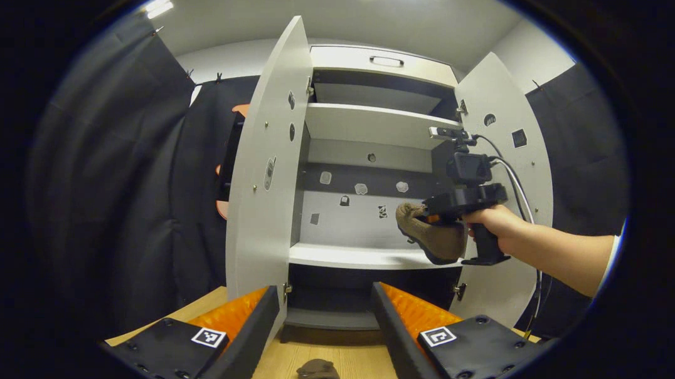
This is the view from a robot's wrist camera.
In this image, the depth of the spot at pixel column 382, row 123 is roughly 0.630 meters.
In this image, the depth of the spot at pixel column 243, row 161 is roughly 0.215 meters.
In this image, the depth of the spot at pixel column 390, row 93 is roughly 0.674 meters.
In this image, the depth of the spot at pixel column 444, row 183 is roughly 0.688 meters.
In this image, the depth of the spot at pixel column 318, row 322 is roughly 0.408 meters.
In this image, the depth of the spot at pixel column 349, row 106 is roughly 0.562 meters.
